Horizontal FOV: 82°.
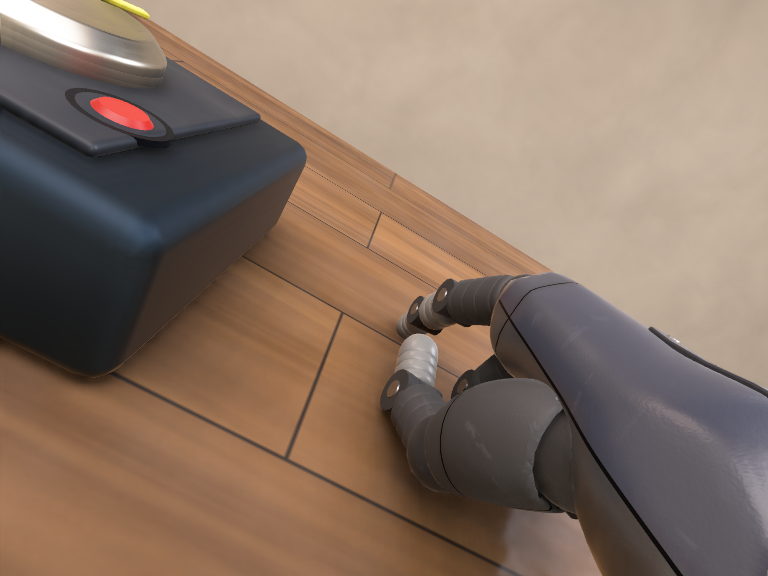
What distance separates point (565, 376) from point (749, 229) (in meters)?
2.030

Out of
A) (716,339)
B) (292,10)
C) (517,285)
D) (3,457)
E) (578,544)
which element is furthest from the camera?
(716,339)

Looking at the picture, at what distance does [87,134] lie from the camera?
0.331ft

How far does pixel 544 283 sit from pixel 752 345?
2.254 metres

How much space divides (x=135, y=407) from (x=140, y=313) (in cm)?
2.7

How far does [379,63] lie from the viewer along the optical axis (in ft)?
4.978

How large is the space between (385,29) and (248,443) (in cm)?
162.5

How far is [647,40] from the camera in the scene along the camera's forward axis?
1416 millimetres

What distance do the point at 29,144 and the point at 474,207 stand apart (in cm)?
167.6

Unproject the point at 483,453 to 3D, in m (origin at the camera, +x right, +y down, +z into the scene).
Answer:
(0.022, 0.037, 0.098)

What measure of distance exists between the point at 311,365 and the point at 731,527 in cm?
12.9

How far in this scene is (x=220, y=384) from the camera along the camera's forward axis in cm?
13.5

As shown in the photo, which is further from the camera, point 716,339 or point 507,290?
point 716,339

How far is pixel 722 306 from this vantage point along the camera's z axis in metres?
1.762

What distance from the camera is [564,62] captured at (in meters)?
1.464

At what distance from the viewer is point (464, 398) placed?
111 mm

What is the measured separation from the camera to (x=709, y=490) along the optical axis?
6.2 cm

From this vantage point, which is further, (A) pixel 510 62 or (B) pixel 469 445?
(A) pixel 510 62

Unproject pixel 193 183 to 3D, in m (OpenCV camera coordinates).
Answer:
(-0.051, -0.028, 0.118)

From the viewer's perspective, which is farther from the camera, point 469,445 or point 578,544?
point 578,544

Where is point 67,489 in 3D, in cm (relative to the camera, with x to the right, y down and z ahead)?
(-6.6, 4.2, 9.2)

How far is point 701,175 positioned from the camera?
5.143ft

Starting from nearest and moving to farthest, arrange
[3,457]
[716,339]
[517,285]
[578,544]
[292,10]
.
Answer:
[3,457] → [517,285] → [578,544] → [292,10] → [716,339]
